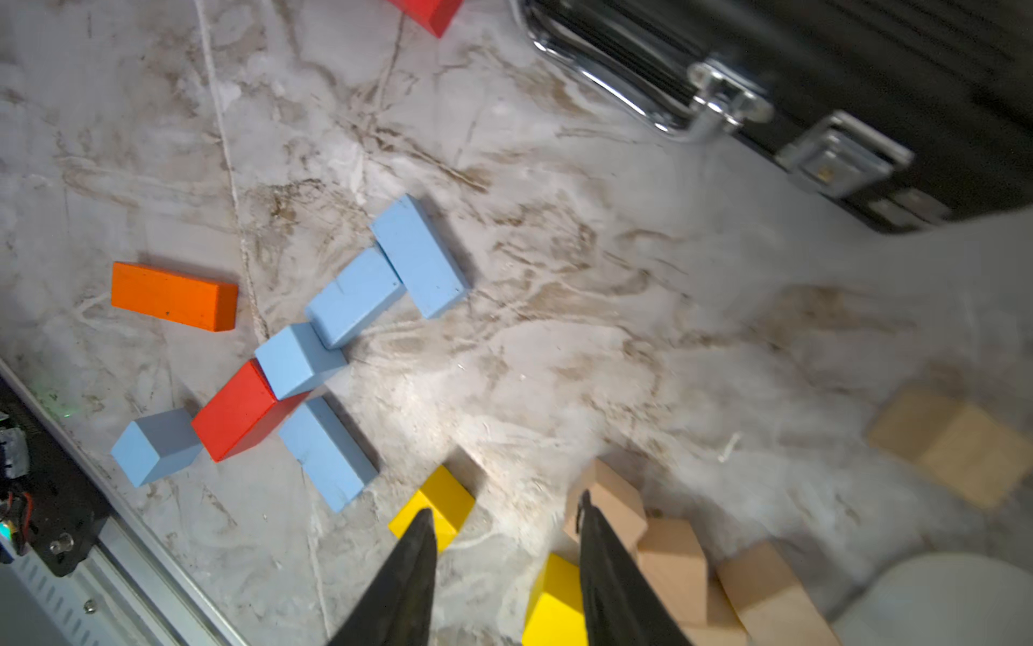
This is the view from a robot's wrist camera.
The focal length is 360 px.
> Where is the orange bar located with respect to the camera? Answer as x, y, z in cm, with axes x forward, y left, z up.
23.5, 21.5, 1.4
